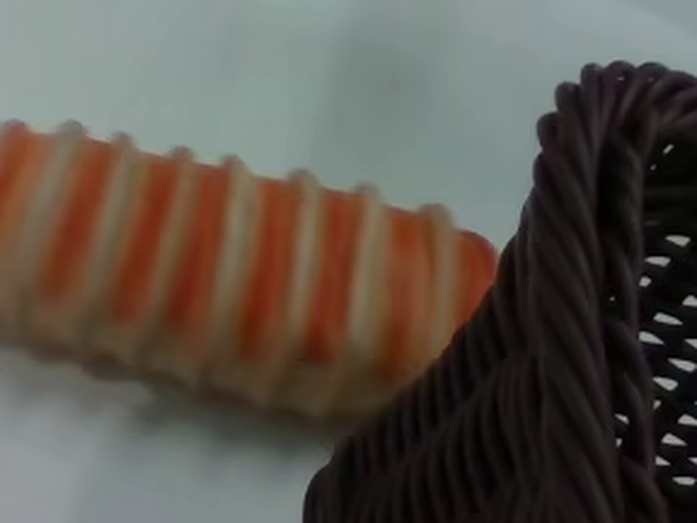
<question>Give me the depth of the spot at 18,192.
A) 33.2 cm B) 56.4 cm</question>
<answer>A) 33.2 cm</answer>
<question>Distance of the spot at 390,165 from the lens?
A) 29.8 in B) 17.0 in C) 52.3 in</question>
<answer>B) 17.0 in</answer>
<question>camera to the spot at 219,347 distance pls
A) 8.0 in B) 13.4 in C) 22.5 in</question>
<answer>B) 13.4 in</answer>
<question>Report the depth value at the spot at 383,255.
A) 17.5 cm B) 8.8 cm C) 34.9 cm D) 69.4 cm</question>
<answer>C) 34.9 cm</answer>
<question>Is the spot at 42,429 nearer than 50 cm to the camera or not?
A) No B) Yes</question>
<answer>B) Yes</answer>
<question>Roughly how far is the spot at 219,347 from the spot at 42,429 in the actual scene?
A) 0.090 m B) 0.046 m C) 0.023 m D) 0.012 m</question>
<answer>B) 0.046 m</answer>
